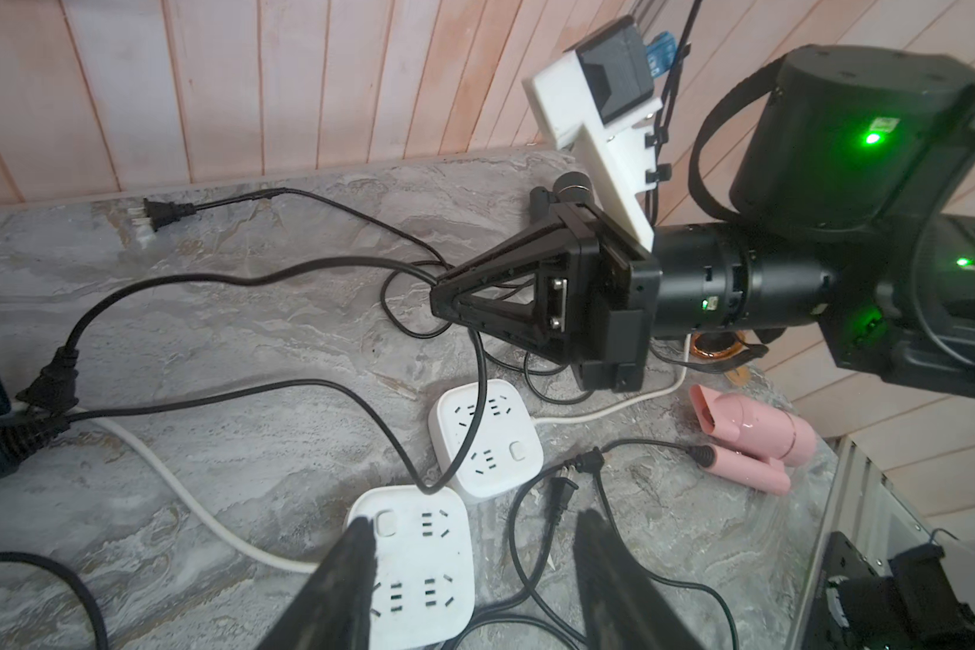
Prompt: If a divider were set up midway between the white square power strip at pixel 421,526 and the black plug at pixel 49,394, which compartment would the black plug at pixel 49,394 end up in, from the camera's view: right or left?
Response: Left

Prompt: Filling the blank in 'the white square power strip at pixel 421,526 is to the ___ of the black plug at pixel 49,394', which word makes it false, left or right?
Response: Left

